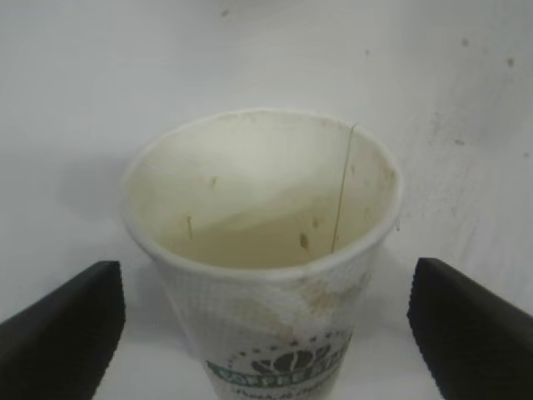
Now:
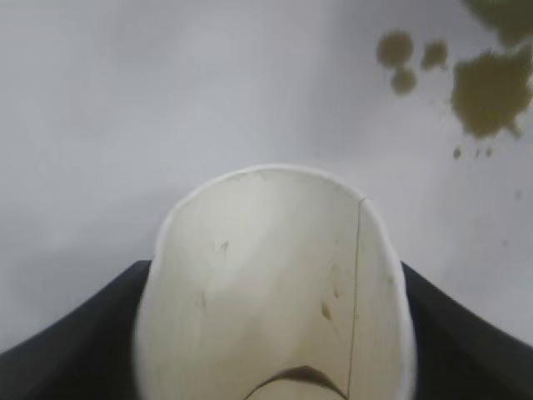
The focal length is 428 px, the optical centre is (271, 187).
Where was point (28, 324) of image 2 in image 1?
[23, 286]
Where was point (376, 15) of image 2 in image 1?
out of view
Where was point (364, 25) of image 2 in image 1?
out of view
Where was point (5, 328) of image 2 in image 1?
[5, 293]
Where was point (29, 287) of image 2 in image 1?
[4, 252]
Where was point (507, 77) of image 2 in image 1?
out of view
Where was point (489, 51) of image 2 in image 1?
out of view
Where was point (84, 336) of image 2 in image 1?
on the gripper
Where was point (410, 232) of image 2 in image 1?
[388, 88]
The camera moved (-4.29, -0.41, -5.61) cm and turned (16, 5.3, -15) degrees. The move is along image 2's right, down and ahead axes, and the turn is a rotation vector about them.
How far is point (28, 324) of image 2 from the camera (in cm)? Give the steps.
Match in image 1: (23, 286)
Lens distortion: small
Without the rotation = (23, 286) rotated by (-16, -5.3, 15) degrees = (-97, 346)
Disparity in x = -97 - 28 = -125 px
Pixels from centre = -97 - 271 = -368 px
Depth = (focal length × move right - pixels from centre × move ahead) / disparity = (428 × (-4.29) - (-368) × (-5.61)) / (-125) = (-1836.12 - 2064.48) / (-125) = -3900.6 / (-125) = 31.2 cm
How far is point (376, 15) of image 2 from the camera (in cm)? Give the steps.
Match in image 1: out of view, so can't triangulate
Estimated depth ≈ 21.2 cm
